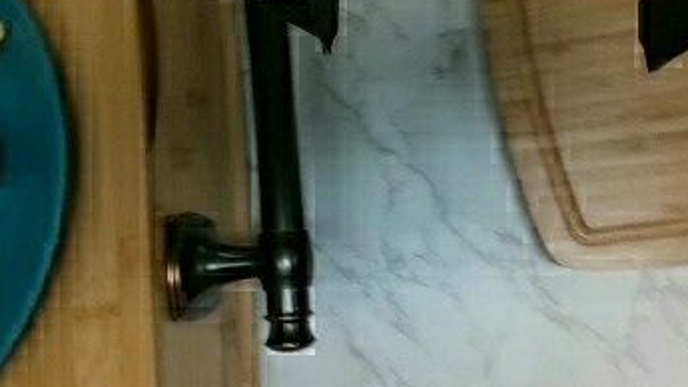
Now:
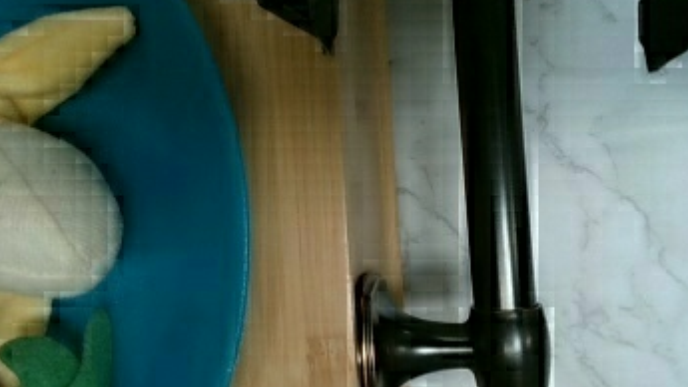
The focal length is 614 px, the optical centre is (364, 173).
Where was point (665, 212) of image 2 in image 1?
[446, 181]
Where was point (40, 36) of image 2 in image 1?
out of view
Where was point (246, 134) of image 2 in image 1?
[81, 103]
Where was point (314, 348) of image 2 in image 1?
[121, 245]
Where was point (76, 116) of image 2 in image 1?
out of view
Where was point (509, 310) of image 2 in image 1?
[280, 231]
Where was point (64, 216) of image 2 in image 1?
out of view
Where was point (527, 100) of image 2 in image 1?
[344, 99]
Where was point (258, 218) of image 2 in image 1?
[87, 158]
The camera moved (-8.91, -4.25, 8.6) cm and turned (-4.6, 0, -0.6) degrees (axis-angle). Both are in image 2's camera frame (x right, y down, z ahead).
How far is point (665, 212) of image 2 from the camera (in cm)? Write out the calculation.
In image 1: (446, 181)
Lens distortion: small
With the camera's turn undone = (446, 181) rotated by (4.6, 0, 0.6) degrees = (446, 133)
Disparity in x = 446 − 665 = -219 px
Pixels from centre = 446 − 364 = 82 px
Depth = (focal length × move right − pixels from centre × move ahead) ÷ disparity = (614 × (-8.91) − 82 × 8.6) ÷ (-219) = (-5470.74 − 705.2) ÷ (-219) = -6175.94 ÷ (-219) = 28.2 cm
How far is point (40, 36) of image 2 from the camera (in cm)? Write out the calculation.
In image 1: out of view, so can't triangulate
Depth by eye ≈ 16.7 cm
